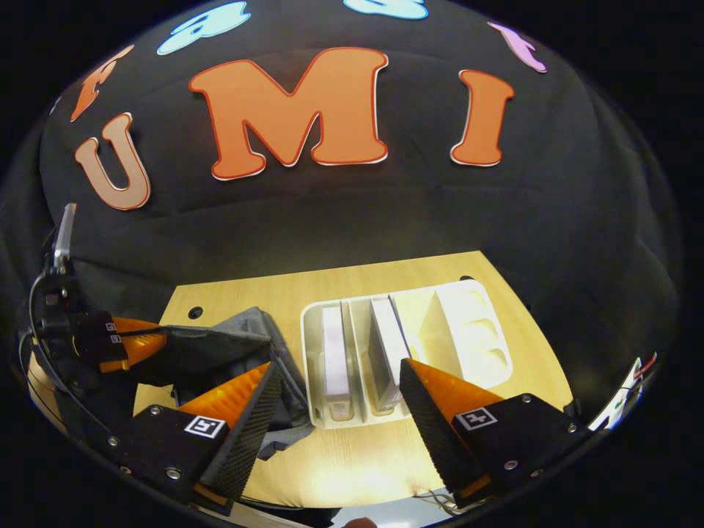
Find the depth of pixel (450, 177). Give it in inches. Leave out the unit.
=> 20.4
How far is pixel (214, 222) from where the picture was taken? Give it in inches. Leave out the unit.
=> 19.9
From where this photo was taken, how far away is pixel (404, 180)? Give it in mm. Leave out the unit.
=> 513
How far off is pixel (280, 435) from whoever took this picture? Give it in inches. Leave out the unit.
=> 12.0
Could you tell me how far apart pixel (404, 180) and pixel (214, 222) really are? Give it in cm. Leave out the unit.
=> 47.7
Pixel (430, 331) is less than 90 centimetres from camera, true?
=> Yep
